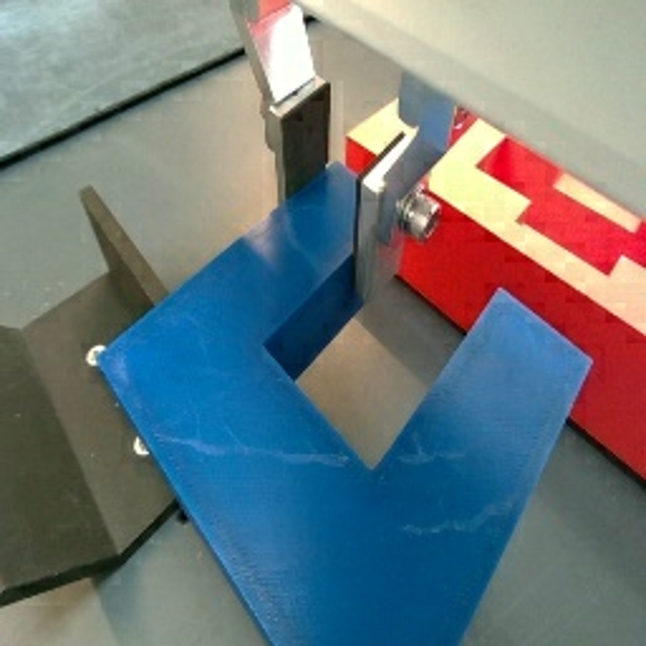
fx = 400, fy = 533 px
1. I need to know which is nearer the camera, the point at (228,273) or the point at (574,586).
[A] the point at (228,273)
[B] the point at (574,586)
[A]
2. What's the as-the-crow-flies distance from the point at (574,586) to the point at (533,288)?
[A] 91 millimetres
[B] 48 millimetres
[A]
3. Quick one: the point at (634,432) nearer the lens than the point at (147,51)?
[A] Yes
[B] No
[A]
4. Relative to the camera, is the point at (533,288) farther off than the point at (152,316)?
[A] Yes
[B] No
[A]
5. how far away is the point at (251,319) from the camera in this shot
[A] 455 millimetres
[B] 123 millimetres
[C] 294 millimetres
[D] 190 millimetres
[B]
